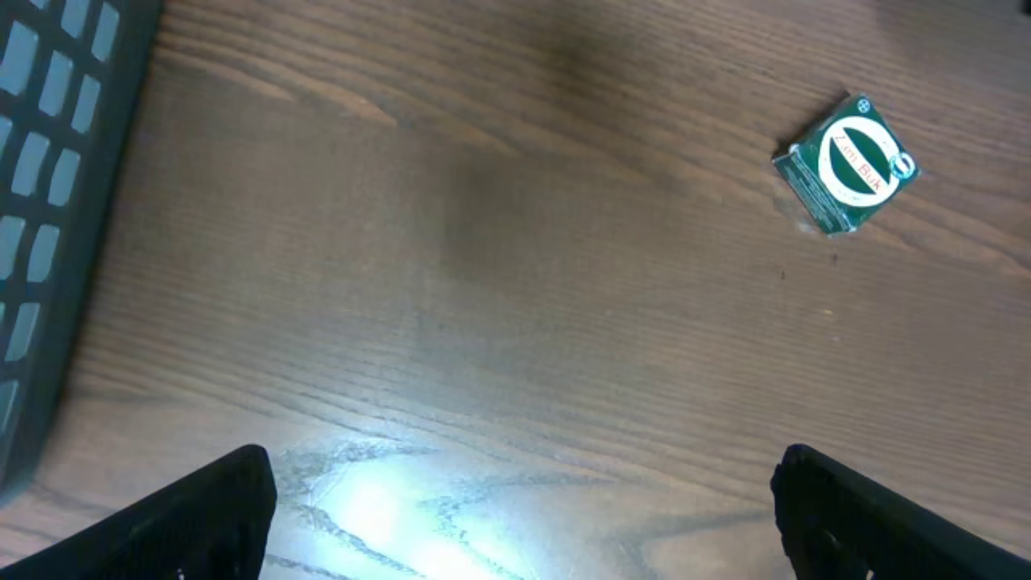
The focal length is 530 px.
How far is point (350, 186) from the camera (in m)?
0.31
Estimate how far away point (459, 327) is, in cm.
30.9
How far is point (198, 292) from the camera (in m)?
0.29
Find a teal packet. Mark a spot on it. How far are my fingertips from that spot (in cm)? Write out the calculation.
Where the fingertips would meet: at (514, 476), depth ≈ 9.5 cm
Teal packet: at (846, 168), depth ≈ 31.9 cm
Ahead = object depth - fingertip depth = 31.9 - 9.5 = 22.4 cm
Right of the fingertips ≈ 20.1 cm
Down from the fingertips ≈ -10.9 cm
Distance = √(ahead² + right² + down²) = √(22.4² + 20.1² + (-10.9)²) = 32.0 cm
